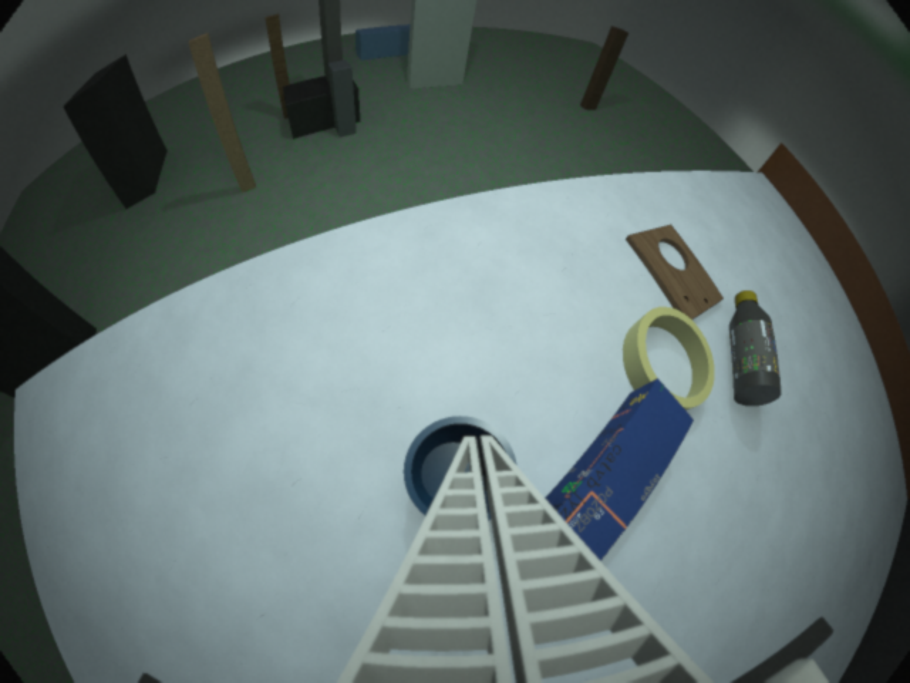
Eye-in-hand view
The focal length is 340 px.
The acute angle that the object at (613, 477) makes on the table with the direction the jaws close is 42°.
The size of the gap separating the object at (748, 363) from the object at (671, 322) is 1.6 in.
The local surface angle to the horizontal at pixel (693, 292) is 1°.
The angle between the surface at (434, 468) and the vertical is 90°.
